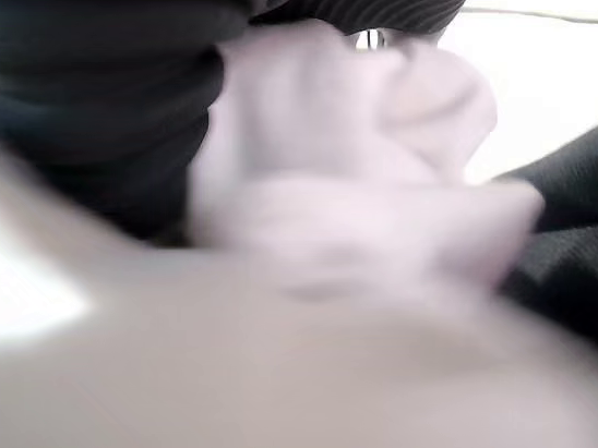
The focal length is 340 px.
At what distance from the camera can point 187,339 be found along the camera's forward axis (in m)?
0.059

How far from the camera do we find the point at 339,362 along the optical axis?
0.062 metres

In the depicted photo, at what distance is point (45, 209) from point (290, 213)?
0.193ft

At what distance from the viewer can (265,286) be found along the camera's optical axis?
72 mm

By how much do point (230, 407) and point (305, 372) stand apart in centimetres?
1.4

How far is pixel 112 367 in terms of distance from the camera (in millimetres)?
56

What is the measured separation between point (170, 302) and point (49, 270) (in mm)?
29

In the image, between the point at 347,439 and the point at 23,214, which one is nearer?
the point at 347,439

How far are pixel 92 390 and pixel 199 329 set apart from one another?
20 mm

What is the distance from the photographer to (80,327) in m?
0.061

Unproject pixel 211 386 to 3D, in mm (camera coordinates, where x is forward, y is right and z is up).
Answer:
(55, -15, -27)

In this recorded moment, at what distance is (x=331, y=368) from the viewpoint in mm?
61

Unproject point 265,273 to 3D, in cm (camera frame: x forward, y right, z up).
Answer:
(7.6, -0.8, -1.1)

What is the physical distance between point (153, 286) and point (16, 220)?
0.038 metres

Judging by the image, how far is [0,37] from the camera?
75 millimetres

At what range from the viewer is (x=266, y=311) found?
6.7 centimetres

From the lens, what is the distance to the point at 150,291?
6.6 centimetres

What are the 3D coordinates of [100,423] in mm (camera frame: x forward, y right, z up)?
(51, -32, -32)

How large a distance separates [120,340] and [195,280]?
0.69 inches
